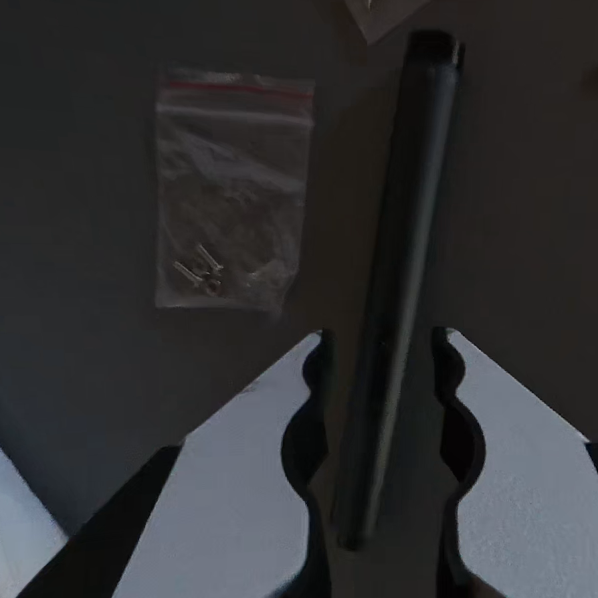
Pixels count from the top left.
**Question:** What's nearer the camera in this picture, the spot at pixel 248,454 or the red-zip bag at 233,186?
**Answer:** The spot at pixel 248,454.

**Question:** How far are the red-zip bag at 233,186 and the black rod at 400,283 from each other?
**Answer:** 0.063 m.

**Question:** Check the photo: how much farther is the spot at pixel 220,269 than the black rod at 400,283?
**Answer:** 0.026 m.

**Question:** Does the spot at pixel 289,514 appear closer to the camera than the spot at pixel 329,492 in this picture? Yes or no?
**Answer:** Yes.

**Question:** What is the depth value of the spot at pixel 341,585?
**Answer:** 0.185 m.

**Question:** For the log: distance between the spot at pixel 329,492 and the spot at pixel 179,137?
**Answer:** 0.126 m.

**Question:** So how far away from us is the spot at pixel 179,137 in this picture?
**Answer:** 0.190 m.

